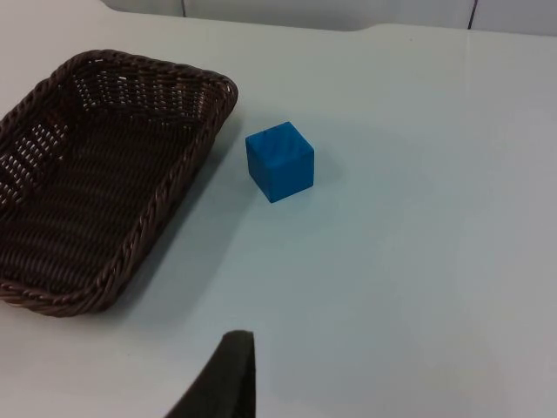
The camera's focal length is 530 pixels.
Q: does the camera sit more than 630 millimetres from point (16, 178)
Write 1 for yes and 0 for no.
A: 0
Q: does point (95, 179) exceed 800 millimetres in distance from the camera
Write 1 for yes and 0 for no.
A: 0
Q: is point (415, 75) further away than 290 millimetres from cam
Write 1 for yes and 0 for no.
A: 1
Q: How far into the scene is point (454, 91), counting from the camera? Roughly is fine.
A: 617 millimetres
